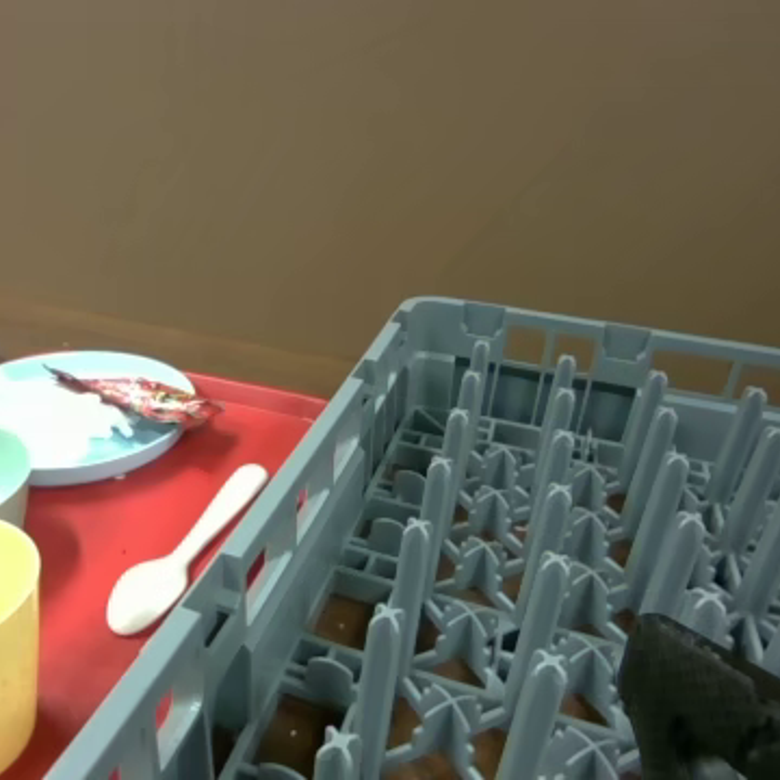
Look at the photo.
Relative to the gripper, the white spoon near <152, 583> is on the left.
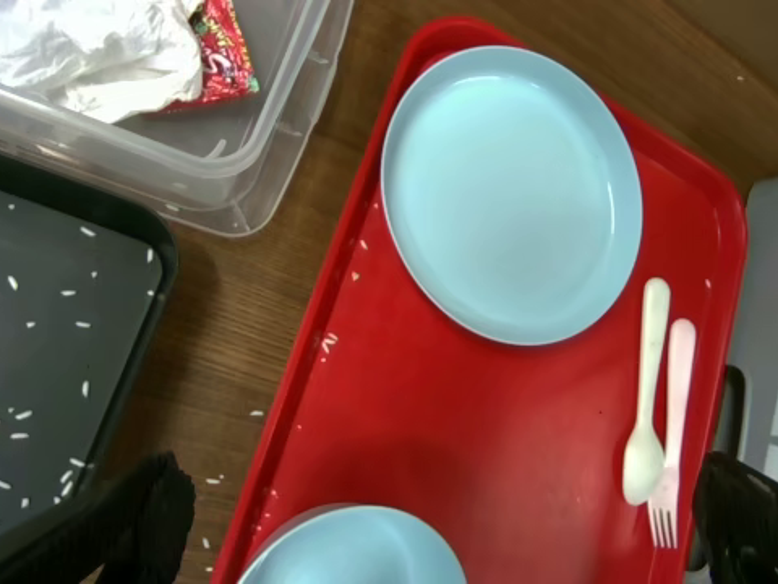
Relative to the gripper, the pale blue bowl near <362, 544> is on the left.
